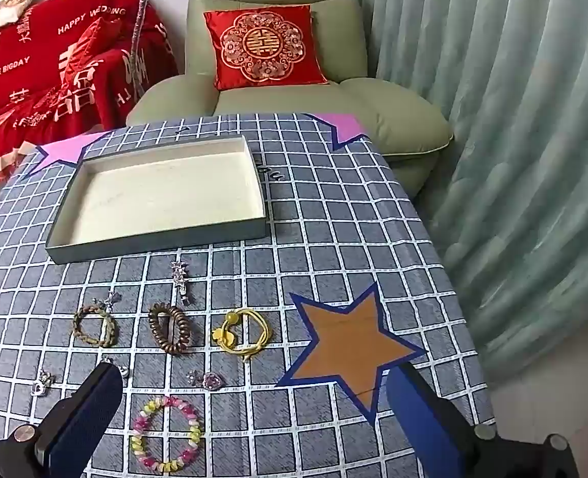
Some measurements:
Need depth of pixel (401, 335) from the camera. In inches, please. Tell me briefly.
Roughly 12.6 in.

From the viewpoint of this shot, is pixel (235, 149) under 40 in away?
yes

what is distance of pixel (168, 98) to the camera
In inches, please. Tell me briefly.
Depth: 32.3 in.

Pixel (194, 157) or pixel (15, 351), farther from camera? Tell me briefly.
pixel (194, 157)

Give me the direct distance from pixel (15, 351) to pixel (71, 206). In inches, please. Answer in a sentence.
The distance is about 9.2 in.

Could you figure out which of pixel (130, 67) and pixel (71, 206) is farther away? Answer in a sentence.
Pixel (130, 67) is further.

